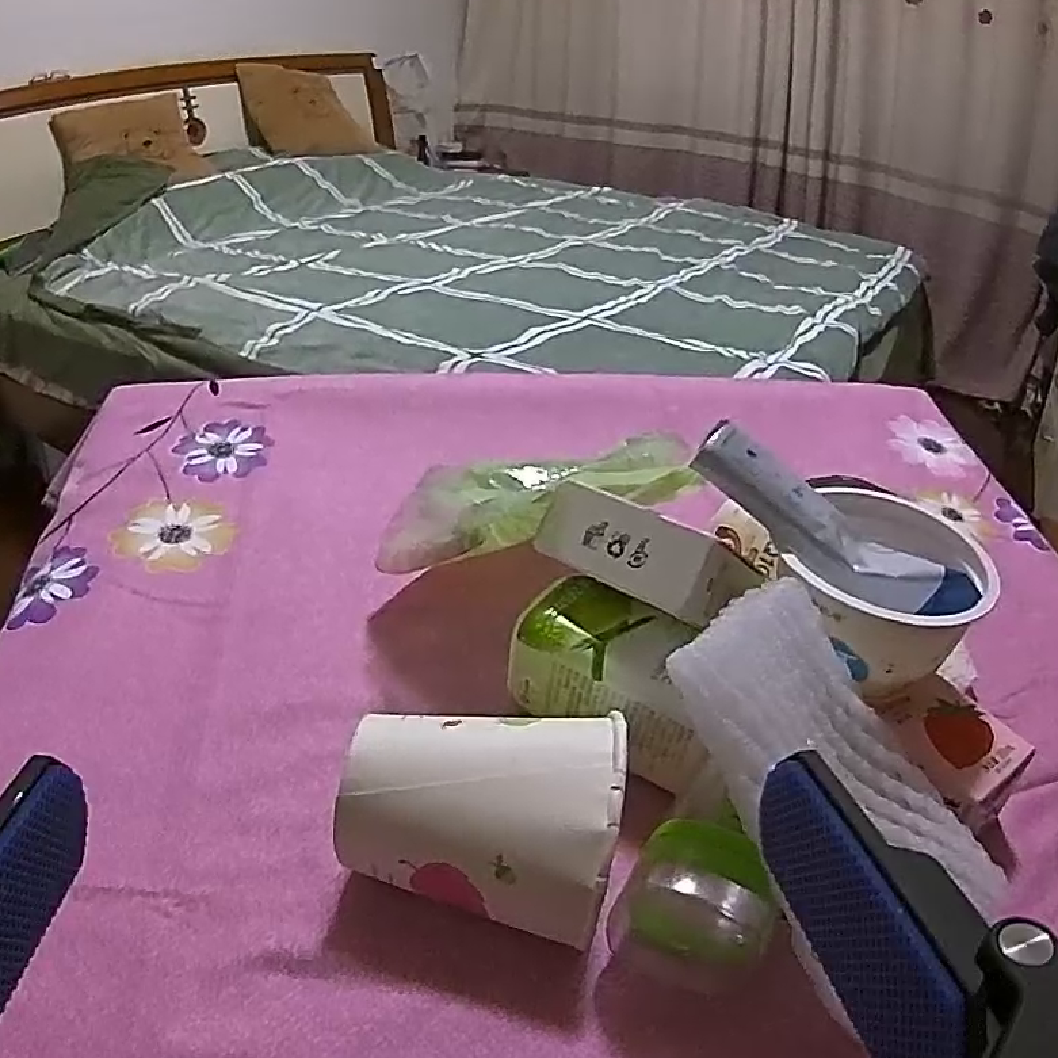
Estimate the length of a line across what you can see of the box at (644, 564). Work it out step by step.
Real span: about 3.1 cm
Endpoints: (630, 595), (667, 518)
Span in pixels = sqrt((667 - 630)^2 + (595 - 518)^2) = 85 px
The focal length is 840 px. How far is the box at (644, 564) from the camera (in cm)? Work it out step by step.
Distance from the camera = focal length * real span / span in pixels = 840 * 3.1 / 85 = 30.6 cm
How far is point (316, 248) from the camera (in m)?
1.821
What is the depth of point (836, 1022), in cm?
21.0
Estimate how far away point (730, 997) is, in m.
0.224
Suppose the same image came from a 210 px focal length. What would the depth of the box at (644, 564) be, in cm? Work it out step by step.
Distance from the camera = focal length * real span / span in pixels = 210 * 3.1 / 85 = 7.7 cm
